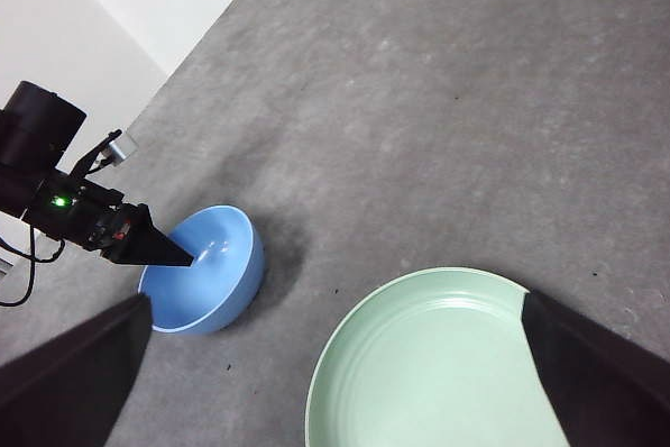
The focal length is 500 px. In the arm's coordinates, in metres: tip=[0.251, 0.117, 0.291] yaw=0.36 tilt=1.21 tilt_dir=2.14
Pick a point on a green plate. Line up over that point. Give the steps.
Green plate: pixel (425, 372)
Going straight down, the gripper lands: below the picture
Offset right in the picture ≈ -0.065 m
Offset up in the picture ≈ 0.102 m
Picture right, in the arm's axes = (cos(yaw), sin(yaw)) = (cos(0.36), sin(0.36)) = (0.936, 0.352)
Picture up, in the arm's axes = (-sin(yaw), cos(yaw)) = (-0.352, 0.936)
Move = offset right × picture right + offset up × picture up = -0.065 × (0.936, 0.352) + 0.102 × (-0.352, 0.936) = (-0.097, 0.073) m
New position = tip + move = (0.251, 0.117) + (-0.097, 0.073) = (0.154, 0.190) m
Distance to move = √((-0.097)² + 0.073²) = 0.121 m
Lined up already (within 0.02 m)? 0.121 ≥ 0.02, so no
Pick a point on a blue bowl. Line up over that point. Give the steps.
Blue bowl: pixel (196, 299)
Going straight down, the gripper lands: below the picture
Offset right in the picture ≈ -0.288 m
Offset up in the picture ≈ 0.216 m
Picture right, in the arm's axes = (cos(yaw), sin(yaw)) = (cos(0.36), sin(0.36)) = (0.936, 0.352)
Picture up, in the arm's axes = (-sin(yaw), cos(yaw)) = (-0.352, 0.936)
Move = offset right × picture right + offset up × picture up = -0.288 × (0.936, 0.352) + 0.216 × (-0.352, 0.936) = (-0.346, 0.101) m
New position = tip + move = (0.251, 0.117) + (-0.346, 0.101) = (-0.095, 0.218) m
Distance to move = √((-0.346)² + 0.101²) = 0.360 m
Lined up already (within 0.02 m)? 0.360 ≥ 0.02, so no
